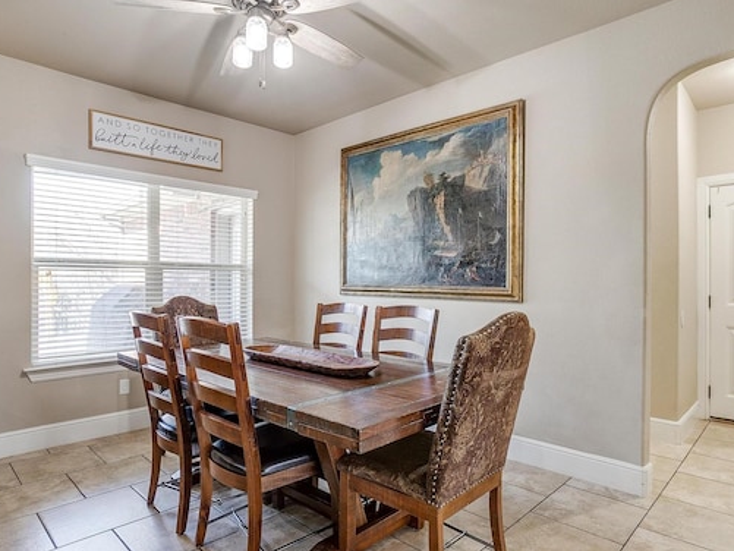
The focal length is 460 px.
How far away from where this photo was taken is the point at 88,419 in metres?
3.45

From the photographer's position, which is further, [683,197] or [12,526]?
[683,197]

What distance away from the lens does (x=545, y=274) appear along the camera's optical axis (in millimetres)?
2920

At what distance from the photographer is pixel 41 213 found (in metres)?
3.30

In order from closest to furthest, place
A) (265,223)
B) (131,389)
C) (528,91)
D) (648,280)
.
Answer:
(648,280)
(528,91)
(131,389)
(265,223)

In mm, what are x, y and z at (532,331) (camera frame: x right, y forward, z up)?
(619, 1694, -212)

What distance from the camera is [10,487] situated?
8.66 feet

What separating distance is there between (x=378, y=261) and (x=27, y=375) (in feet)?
8.76

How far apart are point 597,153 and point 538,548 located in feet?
7.08

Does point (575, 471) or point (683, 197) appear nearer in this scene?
point (575, 471)

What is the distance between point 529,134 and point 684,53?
34.9 inches

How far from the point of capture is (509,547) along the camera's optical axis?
2.01 meters

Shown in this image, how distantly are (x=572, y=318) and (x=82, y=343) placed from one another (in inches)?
136

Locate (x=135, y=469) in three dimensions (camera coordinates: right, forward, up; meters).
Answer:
(-1.45, 2.89, -1.22)

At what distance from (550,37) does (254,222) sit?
9.52ft

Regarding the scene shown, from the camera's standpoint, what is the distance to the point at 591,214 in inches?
108

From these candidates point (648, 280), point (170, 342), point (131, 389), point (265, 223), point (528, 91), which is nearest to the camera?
point (170, 342)

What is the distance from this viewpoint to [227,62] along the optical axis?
8.77ft

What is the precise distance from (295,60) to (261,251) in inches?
75.1

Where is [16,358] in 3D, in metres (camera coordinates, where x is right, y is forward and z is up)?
(-2.38, 3.17, -0.57)

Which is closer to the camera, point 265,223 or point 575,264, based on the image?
point 575,264

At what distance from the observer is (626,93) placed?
260cm

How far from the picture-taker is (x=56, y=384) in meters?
3.33
